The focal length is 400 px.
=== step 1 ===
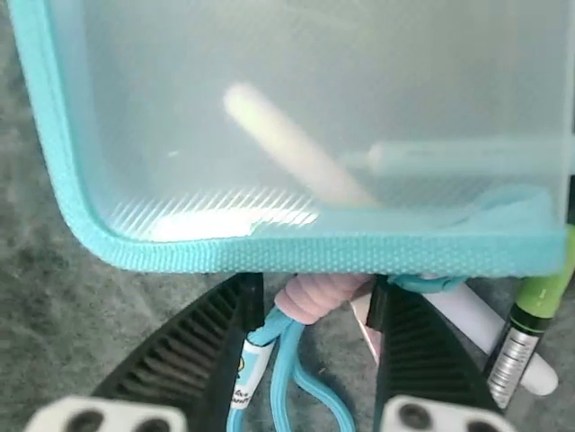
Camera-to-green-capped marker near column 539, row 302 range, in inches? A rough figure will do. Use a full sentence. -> Measured from the camera, the green-capped marker near column 539, row 302 is 5 inches away.
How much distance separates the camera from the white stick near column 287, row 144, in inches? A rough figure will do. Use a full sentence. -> From where the picture was taken, the white stick near column 287, row 144 is about 5 inches away.
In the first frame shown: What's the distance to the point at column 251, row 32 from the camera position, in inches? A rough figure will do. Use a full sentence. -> The distance from the camera to the point at column 251, row 32 is 4 inches.
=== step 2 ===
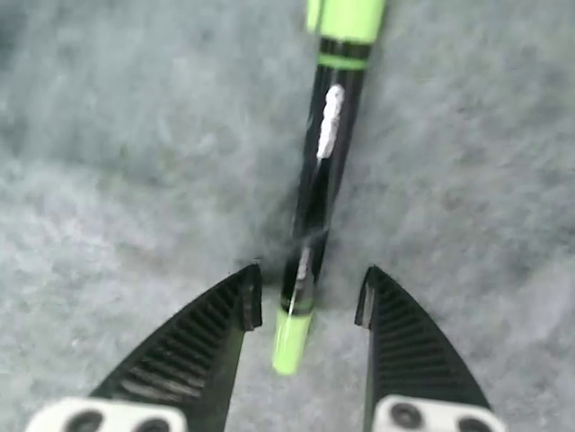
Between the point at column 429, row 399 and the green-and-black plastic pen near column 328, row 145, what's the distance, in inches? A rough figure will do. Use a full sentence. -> The Euclidean distance from the point at column 429, row 399 to the green-and-black plastic pen near column 328, row 145 measures 2 inches.
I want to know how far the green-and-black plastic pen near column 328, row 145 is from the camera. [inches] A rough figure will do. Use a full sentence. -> The estimated depth of the green-and-black plastic pen near column 328, row 145 from the camera is 4 inches.
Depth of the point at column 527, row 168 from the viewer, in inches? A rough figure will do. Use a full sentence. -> The estimated depth of the point at column 527, row 168 from the camera is 4 inches.
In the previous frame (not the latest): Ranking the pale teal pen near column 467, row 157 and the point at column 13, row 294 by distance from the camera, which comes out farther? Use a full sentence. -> For the pale teal pen near column 467, row 157 versus the point at column 13, row 294, the deeper object is the point at column 13, row 294.
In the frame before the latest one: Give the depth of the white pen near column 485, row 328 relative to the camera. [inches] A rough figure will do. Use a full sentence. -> Looking through the camera, the white pen near column 485, row 328 is about 5 inches away.
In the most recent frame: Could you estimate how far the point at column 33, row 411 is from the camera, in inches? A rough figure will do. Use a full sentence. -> From the look of it, the point at column 33, row 411 is 6 inches from the camera.
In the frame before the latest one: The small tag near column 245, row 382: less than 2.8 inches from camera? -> no
